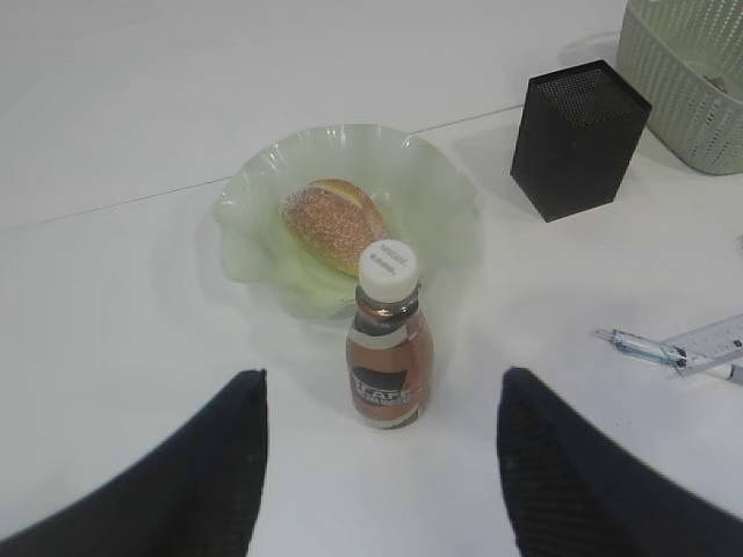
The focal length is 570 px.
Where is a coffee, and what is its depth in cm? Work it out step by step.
Pixel: (389, 348)
Edge pixels: (347, 334), (431, 334)
Span in pixels = 431 - 347 = 84 px
True span: about 5.1 cm
Distance from the camera = focal length * true span / span in pixels = 570 * 5.1 / 84 = 34.6 cm
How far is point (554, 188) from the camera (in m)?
0.495
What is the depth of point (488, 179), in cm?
56.2
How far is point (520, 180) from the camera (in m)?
0.547
